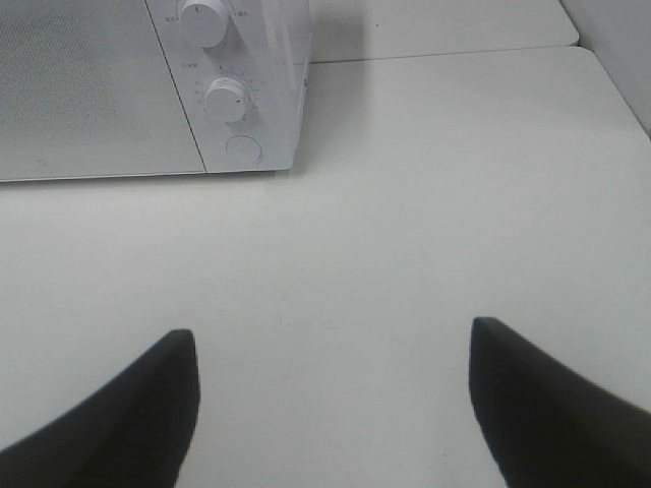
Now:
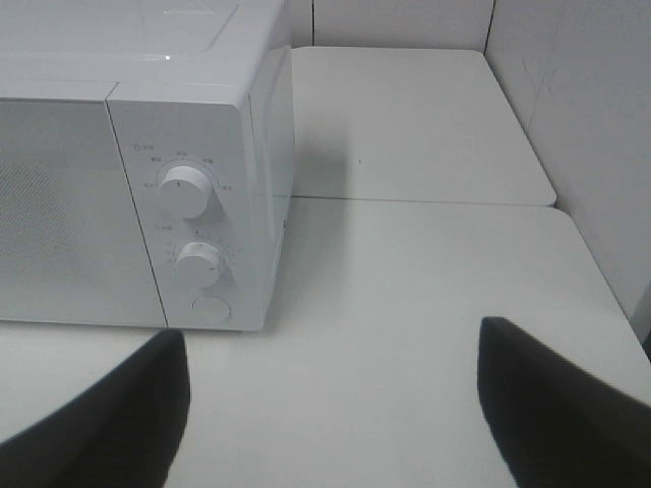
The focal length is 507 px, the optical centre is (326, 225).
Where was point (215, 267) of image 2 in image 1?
[240, 100]
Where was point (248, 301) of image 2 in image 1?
[276, 139]
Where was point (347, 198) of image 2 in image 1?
[366, 59]
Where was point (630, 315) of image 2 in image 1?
[648, 128]
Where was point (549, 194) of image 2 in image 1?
[572, 34]
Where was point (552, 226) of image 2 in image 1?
[574, 62]
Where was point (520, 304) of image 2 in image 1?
[538, 131]
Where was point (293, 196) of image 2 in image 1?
[312, 62]
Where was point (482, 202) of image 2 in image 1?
[502, 48]
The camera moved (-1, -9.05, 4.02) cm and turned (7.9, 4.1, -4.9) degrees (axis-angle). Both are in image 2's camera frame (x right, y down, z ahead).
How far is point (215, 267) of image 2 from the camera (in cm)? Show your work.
Match in image 1: (240, 100)
Lens distortion: small
Corrected for the turn = (240, 100) rotated by (-7.9, -4.1, 4.9) degrees = (213, 163)
Disparity in y = 163 - 267 = -104 px
Pixels from centre = 163 - 225 = -62 px
Depth = (focal length × move down - pixels from centre × move ahead) / disparity = (507 × (-9.05) - (-62) × 4.02) / (-104) = (-4588.35 - (-249.24)) / (-104) = -4339.11 / (-104) = 41.7 cm
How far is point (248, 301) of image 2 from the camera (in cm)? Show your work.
Match in image 1: (276, 139)
Lens distortion: small
Corrected for the turn = (276, 139) rotated by (-7.9, -4.1, 4.9) degrees = (245, 204)
Disparity in y = 204 - 301 = -97 px
Pixels from centre = 204 - 225 = -21 px
Depth = (focal length × move down - pixels from centre × move ahead) / disparity = (507 × (-9.05) - (-21) × 4.02) / (-97) = (-4588.35 - (-84.42)) / (-97) = -4503.93 / (-97) = 46.4 cm
